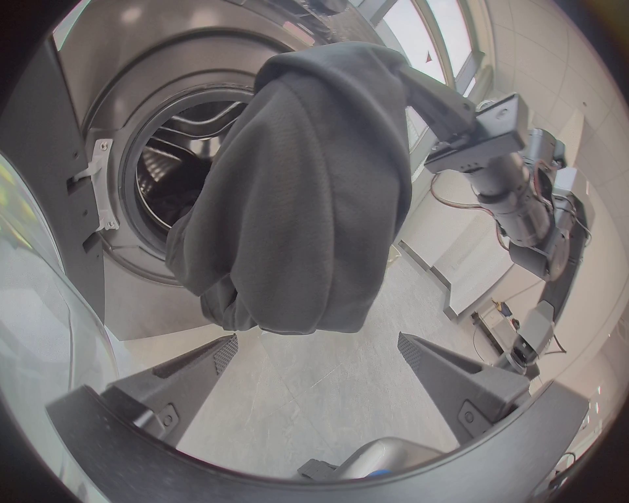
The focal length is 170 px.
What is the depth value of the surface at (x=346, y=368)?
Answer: 23.6 in
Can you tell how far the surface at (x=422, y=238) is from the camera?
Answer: 80.6 in
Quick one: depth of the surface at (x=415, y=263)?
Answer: 83.4 in
